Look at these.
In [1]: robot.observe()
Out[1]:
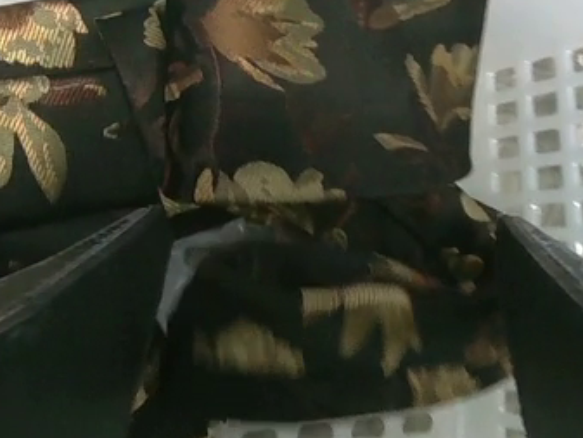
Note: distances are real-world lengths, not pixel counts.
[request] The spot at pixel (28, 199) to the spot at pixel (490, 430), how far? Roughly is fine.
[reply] About 138 mm, straight-line.
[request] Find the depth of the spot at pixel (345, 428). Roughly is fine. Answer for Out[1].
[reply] Roughly 190 mm.
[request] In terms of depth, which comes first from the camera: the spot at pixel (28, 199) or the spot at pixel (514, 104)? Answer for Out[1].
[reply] Going with the spot at pixel (28, 199).
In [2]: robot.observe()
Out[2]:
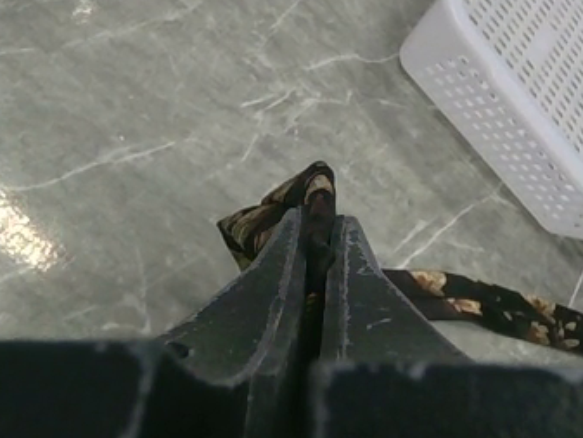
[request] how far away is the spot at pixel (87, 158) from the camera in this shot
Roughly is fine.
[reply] I'd say 364 mm.
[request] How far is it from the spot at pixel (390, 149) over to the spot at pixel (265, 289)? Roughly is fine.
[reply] Approximately 373 mm.
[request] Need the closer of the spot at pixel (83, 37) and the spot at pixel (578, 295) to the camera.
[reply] The spot at pixel (83, 37), I think.
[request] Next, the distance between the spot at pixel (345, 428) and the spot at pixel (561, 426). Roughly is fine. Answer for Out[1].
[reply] About 96 mm apart.
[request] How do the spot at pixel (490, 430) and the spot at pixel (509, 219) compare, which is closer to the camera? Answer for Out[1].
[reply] The spot at pixel (509, 219).
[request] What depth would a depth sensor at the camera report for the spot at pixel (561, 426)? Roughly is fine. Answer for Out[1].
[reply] 101 mm.
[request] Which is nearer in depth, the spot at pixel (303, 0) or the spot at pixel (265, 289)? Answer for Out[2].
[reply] It's the spot at pixel (265, 289).
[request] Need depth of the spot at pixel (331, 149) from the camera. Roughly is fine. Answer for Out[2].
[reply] Roughly 438 mm from the viewpoint.
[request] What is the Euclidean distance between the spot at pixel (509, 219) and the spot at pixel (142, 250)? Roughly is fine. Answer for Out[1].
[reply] Approximately 74 mm.
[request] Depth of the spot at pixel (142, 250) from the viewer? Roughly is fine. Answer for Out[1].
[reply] The depth is 137 mm.
